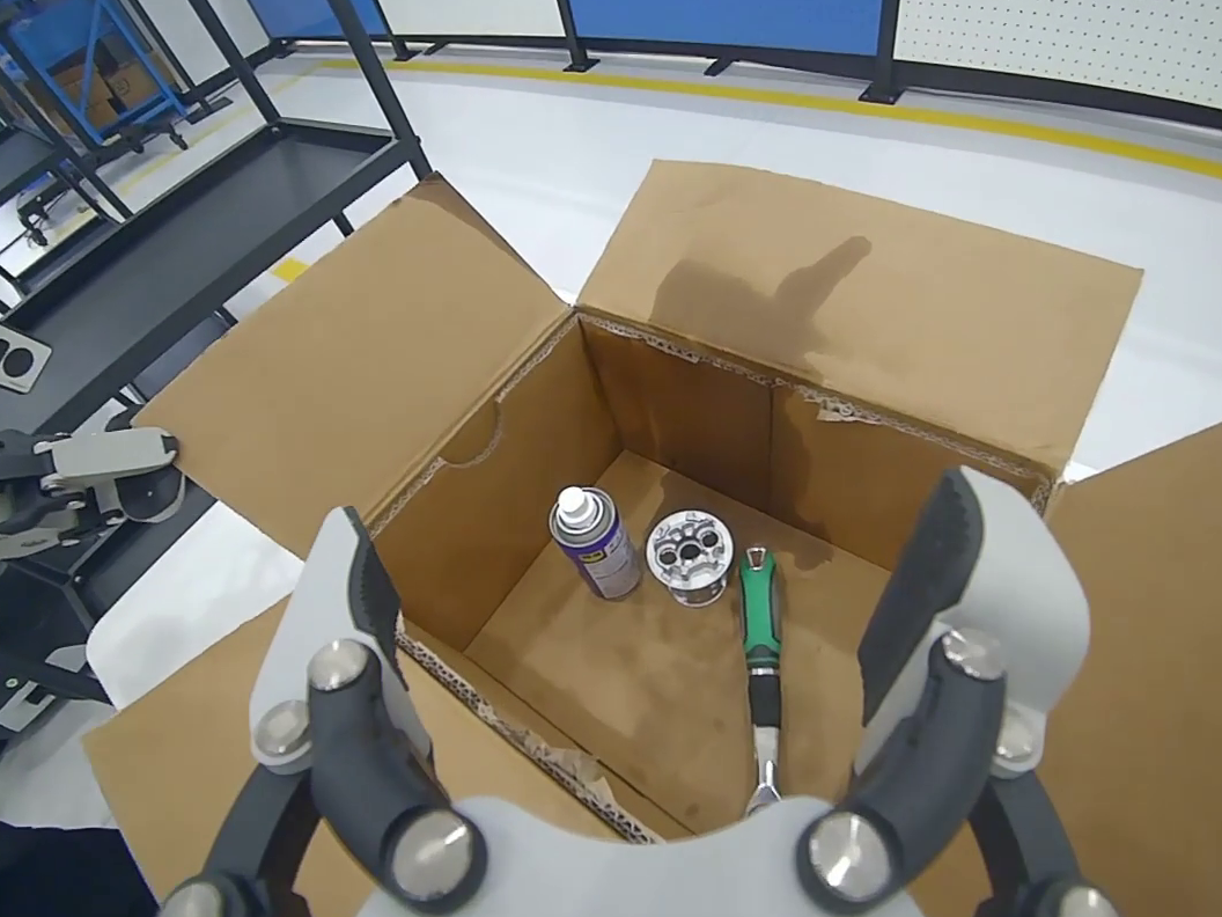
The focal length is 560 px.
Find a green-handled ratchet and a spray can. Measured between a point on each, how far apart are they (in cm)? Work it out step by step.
Green-handled ratchet: at (759, 637), depth ≈ 36.1 cm
Spray can: at (594, 545), depth ≈ 34.6 cm
Difference across the image ≈ 12.2 cm
Depth difference = 36.1 − 34.6 = 1.5 cm
Distance = √(difference across the image² + depth difference²) = √(12.2² + 1.5²) = 12.3 cm
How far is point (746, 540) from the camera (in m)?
0.426
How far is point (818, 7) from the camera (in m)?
1.928
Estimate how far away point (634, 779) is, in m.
0.347
